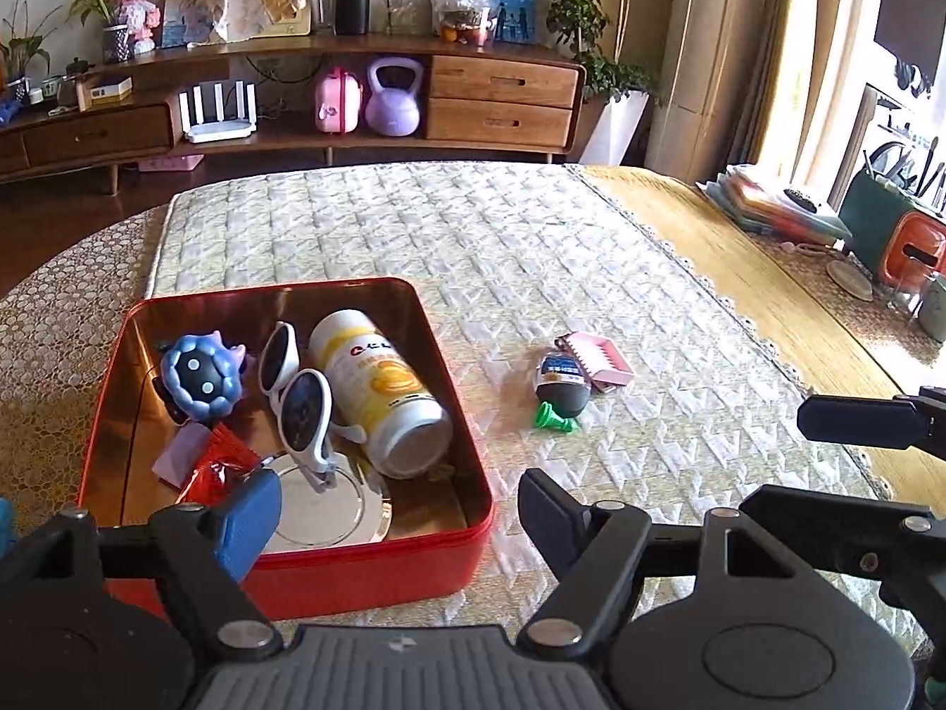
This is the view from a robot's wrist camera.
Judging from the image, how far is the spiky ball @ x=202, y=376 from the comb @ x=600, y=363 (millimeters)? Close to 261 mm.
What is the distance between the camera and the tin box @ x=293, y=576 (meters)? The tin box @ x=293, y=576 sits about 0.19 m away.
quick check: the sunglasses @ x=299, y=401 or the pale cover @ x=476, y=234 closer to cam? Closer: the sunglasses
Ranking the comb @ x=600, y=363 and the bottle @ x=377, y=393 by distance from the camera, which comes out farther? The comb, I'd say.
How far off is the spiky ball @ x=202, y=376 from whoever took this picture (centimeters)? It's 27 cm away.
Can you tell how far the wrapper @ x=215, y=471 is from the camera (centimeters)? Maybe 25 cm.
